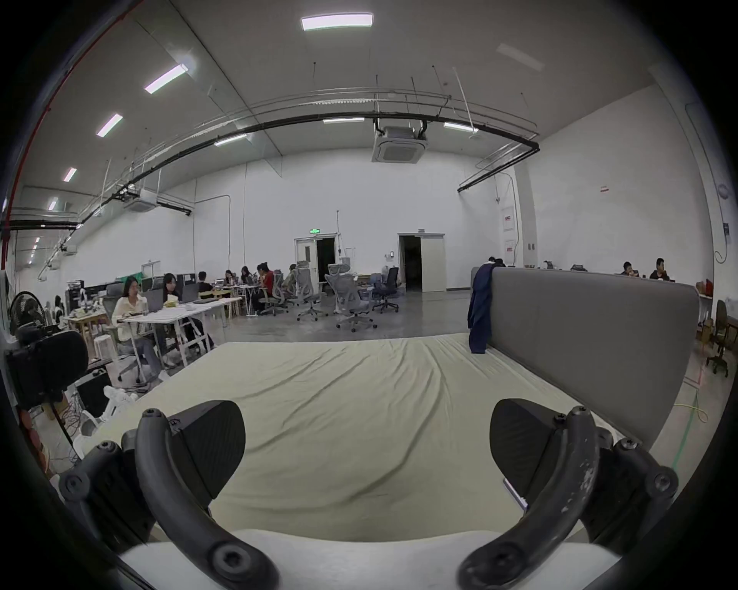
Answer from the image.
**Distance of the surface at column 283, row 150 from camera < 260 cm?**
no

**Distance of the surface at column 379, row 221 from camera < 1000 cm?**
yes

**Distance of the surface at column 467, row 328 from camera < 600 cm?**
yes

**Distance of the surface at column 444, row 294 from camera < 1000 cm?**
yes

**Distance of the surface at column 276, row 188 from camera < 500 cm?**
no

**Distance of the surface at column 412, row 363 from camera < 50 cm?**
no

